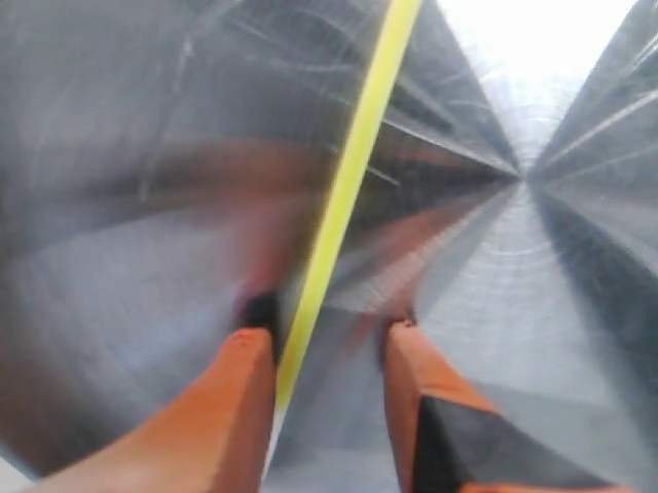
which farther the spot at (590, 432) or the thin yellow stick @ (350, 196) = the spot at (590, 432)
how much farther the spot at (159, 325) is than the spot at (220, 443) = 4.9 centimetres
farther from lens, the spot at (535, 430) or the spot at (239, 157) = the spot at (535, 430)
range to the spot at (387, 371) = 11.4 centimetres
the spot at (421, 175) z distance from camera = 10.5 centimetres
